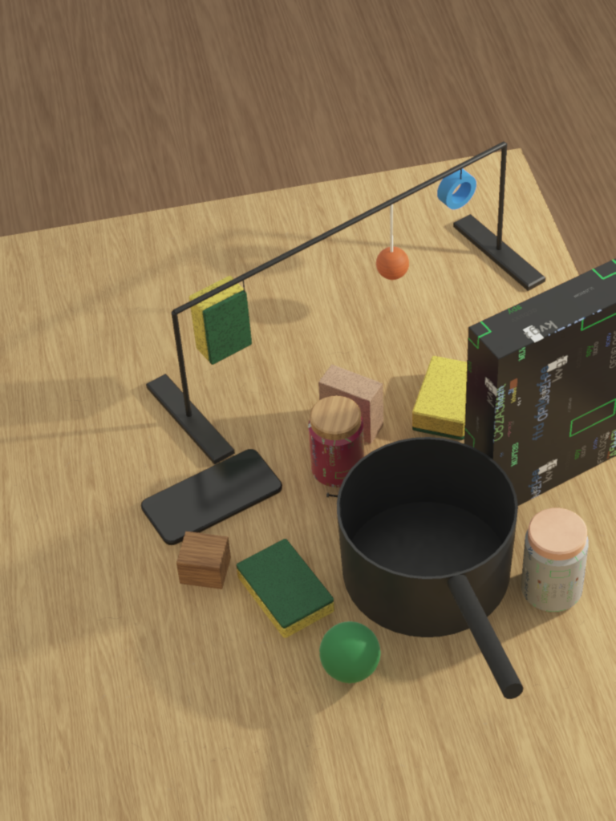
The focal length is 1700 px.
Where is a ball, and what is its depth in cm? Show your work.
Location: (350, 652)
Opposite edges: (349, 621), (349, 682)
Span in pixels = 682 − 621 = 61 px
Actual span ≈ 6.5 cm
Depth = focal length × actual span / span in pixels = 1700 × 6.5 / 61 = 181.1 cm
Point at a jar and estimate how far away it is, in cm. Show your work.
Location: (335, 438)
Opposite edges: (310, 443), (363, 439)
Span in pixels = √((363 − 310)² + (443 − 439)²) = 53 px
Actual span ≈ 6.3 cm
Depth = focal length × actual span / span in pixels = 1700 × 6.3 / 53 = 202.1 cm
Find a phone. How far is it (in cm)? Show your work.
Location: (211, 496)
Opposite edges: (152, 525), (268, 467)
Span in pixels = √((268 − 152)² + (525 − 467)²) = 130 px
Actual span ≈ 16.0 cm
Depth = focal length × actual span / span in pixels = 1700 × 16.0 / 130 = 209.2 cm
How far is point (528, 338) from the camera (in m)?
1.813
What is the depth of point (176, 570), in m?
1.975
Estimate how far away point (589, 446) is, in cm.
201.2
